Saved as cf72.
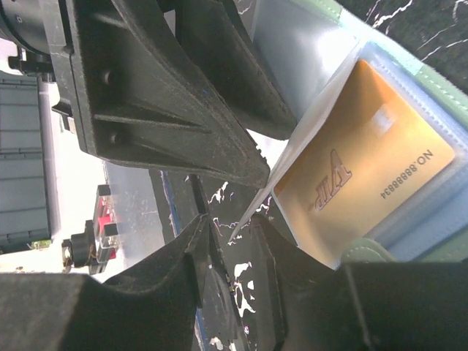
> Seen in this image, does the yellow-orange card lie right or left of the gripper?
Right.
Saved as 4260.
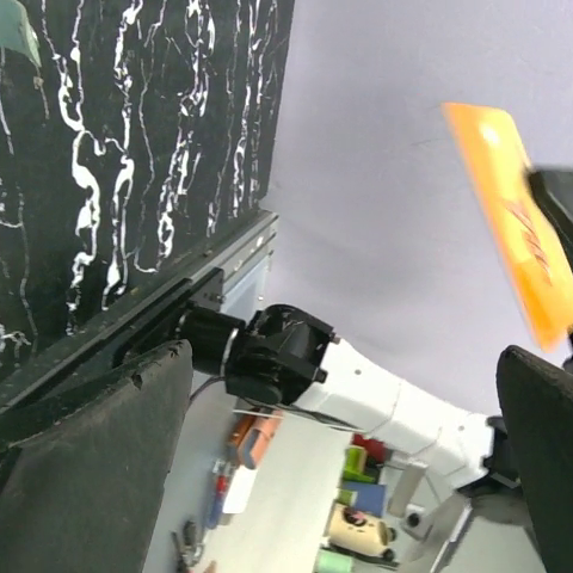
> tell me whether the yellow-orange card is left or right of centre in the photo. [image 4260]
Right.
